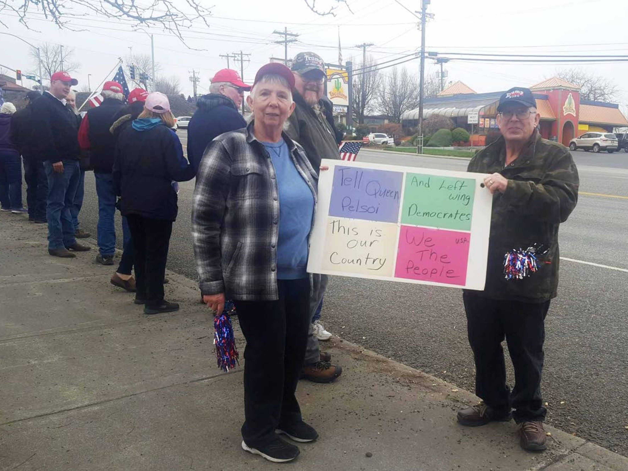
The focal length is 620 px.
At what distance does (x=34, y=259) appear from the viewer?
24.7 ft

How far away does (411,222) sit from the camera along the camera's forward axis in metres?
3.38

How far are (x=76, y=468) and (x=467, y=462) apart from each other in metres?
1.91

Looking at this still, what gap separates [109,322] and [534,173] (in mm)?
3694

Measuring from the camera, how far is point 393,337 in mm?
5114

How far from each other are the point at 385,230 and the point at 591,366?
7.23ft

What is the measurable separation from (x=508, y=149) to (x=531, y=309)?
85 centimetres

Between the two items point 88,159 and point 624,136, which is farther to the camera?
point 624,136

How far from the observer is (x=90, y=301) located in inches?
232

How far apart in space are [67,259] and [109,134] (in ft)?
5.94

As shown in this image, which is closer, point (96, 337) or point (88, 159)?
point (96, 337)

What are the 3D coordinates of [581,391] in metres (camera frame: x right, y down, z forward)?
(1.74, 1.02, 4.07)

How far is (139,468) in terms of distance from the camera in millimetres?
3008

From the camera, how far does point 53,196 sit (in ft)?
24.7

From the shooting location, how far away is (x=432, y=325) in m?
5.42

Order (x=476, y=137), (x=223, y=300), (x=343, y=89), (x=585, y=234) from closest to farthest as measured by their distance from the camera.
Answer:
(x=223, y=300), (x=585, y=234), (x=476, y=137), (x=343, y=89)

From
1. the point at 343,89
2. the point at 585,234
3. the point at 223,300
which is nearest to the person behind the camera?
the point at 223,300

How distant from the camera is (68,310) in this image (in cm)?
559

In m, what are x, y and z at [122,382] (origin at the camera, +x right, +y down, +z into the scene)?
(-1.24, 0.95, 4.02)

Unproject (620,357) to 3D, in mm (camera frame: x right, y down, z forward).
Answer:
(2296, 914, 4693)

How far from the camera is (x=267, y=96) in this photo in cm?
297

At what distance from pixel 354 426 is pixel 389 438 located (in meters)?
0.23
